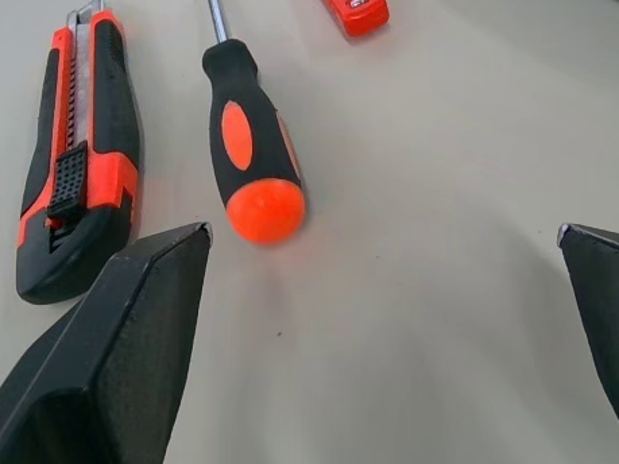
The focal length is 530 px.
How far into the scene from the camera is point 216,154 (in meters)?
0.155

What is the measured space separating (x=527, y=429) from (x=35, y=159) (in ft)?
0.562

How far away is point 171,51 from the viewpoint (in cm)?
21.1

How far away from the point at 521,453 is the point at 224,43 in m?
0.155

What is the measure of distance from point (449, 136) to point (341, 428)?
84mm

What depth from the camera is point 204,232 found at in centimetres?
10.2

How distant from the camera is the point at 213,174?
170mm

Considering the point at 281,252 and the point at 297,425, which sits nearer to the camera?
the point at 297,425

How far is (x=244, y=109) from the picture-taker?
6.18 inches

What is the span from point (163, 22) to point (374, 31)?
9.5 cm

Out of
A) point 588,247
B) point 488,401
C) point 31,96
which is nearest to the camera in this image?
point 588,247

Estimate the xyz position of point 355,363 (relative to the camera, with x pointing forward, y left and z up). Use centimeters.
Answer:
(12.3, -1.1, -3.0)

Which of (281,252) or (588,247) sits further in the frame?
(281,252)

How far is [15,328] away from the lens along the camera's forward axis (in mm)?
159

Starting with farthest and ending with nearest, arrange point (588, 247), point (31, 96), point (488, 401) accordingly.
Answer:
point (31, 96) → point (488, 401) → point (588, 247)

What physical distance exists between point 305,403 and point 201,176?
8.2 centimetres

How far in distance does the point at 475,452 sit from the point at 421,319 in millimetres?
31

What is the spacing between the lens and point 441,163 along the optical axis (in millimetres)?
145

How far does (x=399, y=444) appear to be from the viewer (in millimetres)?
111

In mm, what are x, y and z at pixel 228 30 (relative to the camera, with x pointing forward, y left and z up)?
(208, 31, 79)

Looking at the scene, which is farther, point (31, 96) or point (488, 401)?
point (31, 96)

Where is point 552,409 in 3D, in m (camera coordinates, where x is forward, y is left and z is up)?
(0.105, -0.049, -0.036)

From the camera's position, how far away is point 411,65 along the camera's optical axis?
16.9 cm
